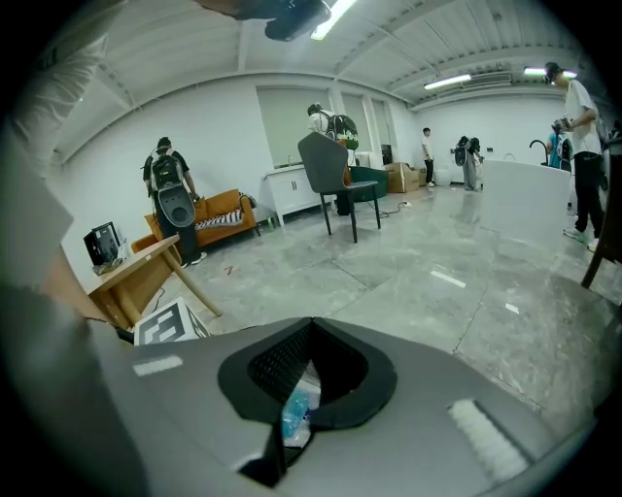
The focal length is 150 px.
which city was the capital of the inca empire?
cusco, in what is now peru, was the inca capital.
how far away is the orange sofa at (219, 210) from the camera in this shot
Reply in plain English.
From where the picture was taken, the orange sofa at (219, 210) is about 180.0 centimeters away.
Calculate the distance from the surface at (237, 248) to the surface at (208, 324). Reply in plain English.
The 3D distance between the surface at (237, 248) and the surface at (208, 324) comes to 109.6 centimeters.
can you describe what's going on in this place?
it's a bright white room with a shiny grey floor, where several people are standing around, some of them wearing backpack-like gear. there's furniture spread about, including a sofa, a chair, a wooden table and a white cabinet. the view is a wide fisheye shot with a grey gripper across the bottom.
Where along the depth axis is the dark chair at (335, 180), counting from the camera? Reply in plain English.
The image puts the dark chair at (335, 180) at a depth of 90.3 centimeters.
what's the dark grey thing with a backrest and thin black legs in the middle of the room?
that's a chair.
Calculate the distance from the orange sofa at (219, 210) to the dark chair at (335, 180). Reply in plain English.
The segment joining the orange sofa at (219, 210) and the dark chair at (335, 180) has a length of 170.7 centimeters.
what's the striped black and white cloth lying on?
it's lying on the orange sofa.
